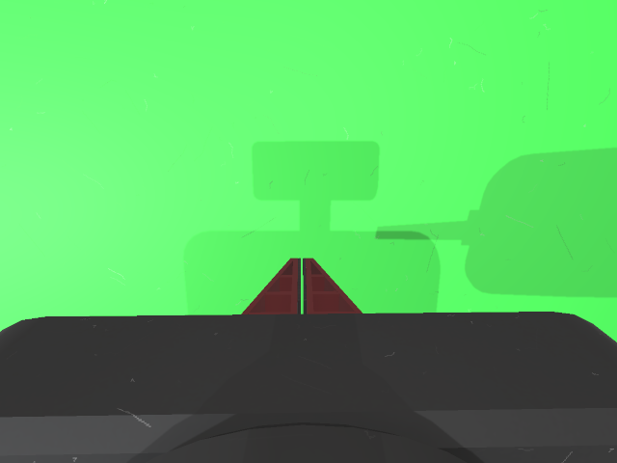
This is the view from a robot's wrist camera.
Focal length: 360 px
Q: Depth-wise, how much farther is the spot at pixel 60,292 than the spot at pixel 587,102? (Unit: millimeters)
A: 32 millimetres
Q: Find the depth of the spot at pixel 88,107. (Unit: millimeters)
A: 172 millimetres
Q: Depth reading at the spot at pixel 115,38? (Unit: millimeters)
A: 164 millimetres
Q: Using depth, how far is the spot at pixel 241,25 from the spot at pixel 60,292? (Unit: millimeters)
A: 167 millimetres
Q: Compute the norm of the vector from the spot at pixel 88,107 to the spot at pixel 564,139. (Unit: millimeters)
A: 225 millimetres
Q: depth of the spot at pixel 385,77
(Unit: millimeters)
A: 164 millimetres
